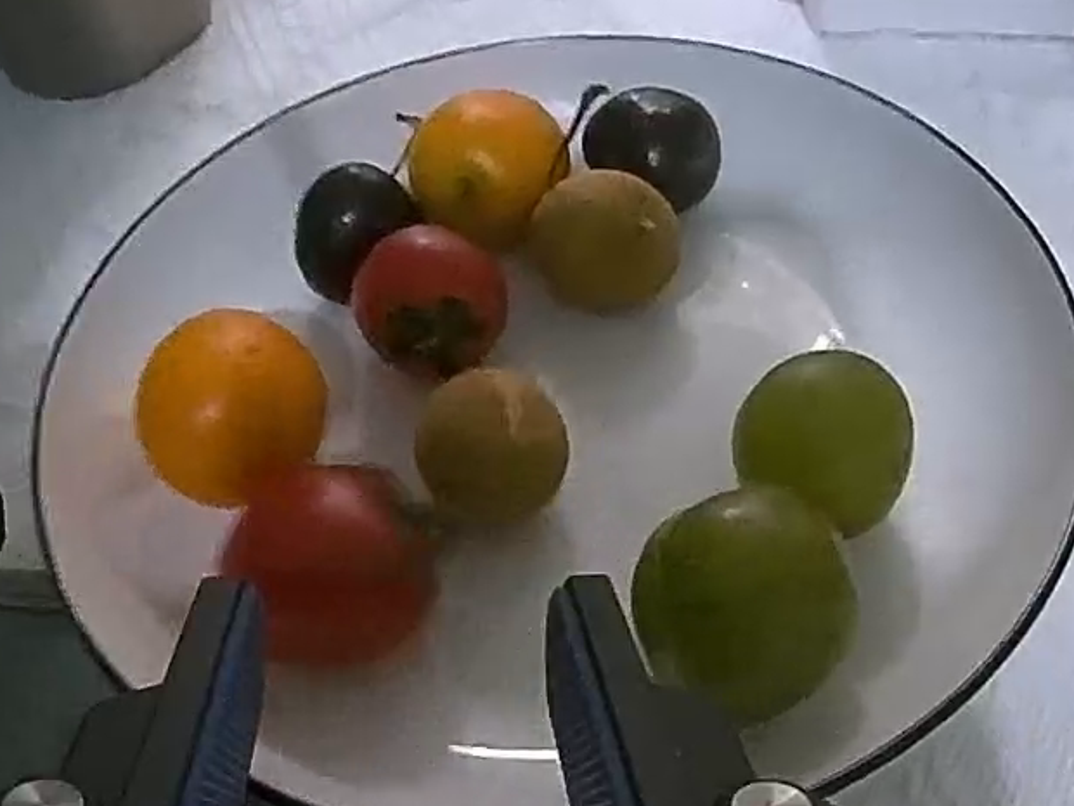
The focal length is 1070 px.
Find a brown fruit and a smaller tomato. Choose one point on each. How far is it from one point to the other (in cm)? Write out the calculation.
Brown fruit: pixel (491, 442), depth ≈ 16.2 cm
Smaller tomato: pixel (430, 299), depth ≈ 18.1 cm
Gap in the image plane ≈ 2.4 cm
Depth gap = 18.1 − 16.2 = 1.9 cm
Distance = √(gap in the image plane² + depth gap²) = √(2.4² + 1.9²) = 3.1 cm
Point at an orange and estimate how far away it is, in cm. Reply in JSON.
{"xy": [229, 408], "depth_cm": 16.4}
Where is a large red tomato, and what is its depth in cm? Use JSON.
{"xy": [329, 564], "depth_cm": 14.2}
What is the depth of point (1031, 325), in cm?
15.5
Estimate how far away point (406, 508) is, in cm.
15.1
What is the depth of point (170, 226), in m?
0.211
